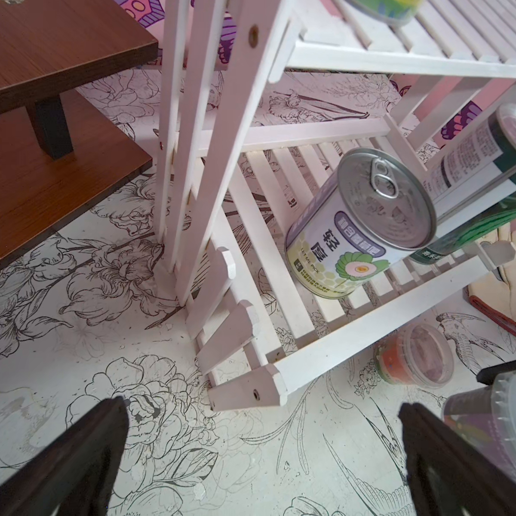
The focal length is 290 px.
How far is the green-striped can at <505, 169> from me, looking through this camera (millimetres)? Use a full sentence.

The photo places the green-striped can at <505, 169> at a depth of 201 millimeters.

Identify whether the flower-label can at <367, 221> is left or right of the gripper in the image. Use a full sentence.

With respect to the fingers, the flower-label can at <367, 221> is located on the right.

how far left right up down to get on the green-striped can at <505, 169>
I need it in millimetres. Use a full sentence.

The planar move that aligns the end effector with the green-striped can at <505, 169> is 168 millimeters right and 46 millimeters up.

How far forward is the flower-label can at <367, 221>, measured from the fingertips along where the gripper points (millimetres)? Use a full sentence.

The forward distance from the fingertips along the approach axis to the flower-label can at <367, 221> is 96 millimeters.

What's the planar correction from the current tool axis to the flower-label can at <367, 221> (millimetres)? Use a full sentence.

The alignment correction needed for the flower-label can at <367, 221> in the gripper's frame is 60 millimeters right and 28 millimeters up.

